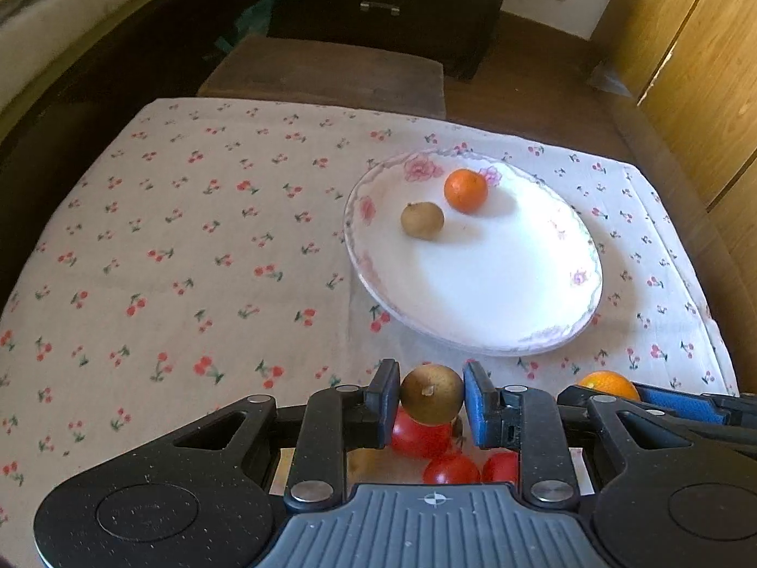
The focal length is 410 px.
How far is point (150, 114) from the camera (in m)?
0.321
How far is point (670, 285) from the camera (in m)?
0.340
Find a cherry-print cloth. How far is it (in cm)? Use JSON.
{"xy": [191, 263], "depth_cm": 23.9}
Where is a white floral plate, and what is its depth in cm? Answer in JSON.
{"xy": [539, 339], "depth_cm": 24.3}
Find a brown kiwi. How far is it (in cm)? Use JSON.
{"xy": [432, 394], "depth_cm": 14.1}
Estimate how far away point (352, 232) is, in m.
0.251
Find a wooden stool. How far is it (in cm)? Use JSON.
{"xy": [327, 72], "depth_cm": 41.8}
